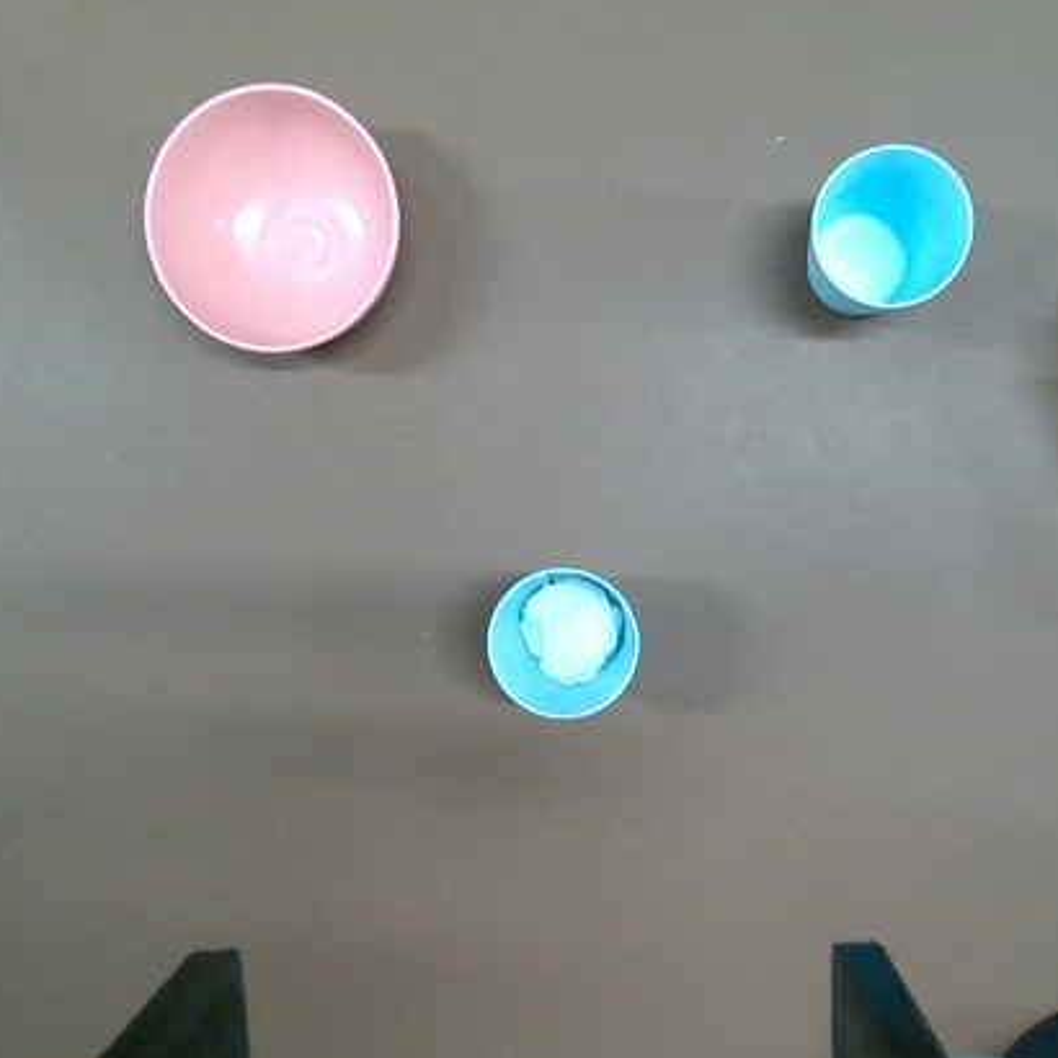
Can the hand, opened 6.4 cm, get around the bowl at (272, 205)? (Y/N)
N.
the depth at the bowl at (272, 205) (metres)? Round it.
0.55 m.
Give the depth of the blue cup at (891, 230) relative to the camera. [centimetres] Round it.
54 cm.
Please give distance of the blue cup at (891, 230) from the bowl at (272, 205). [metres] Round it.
0.34 m.
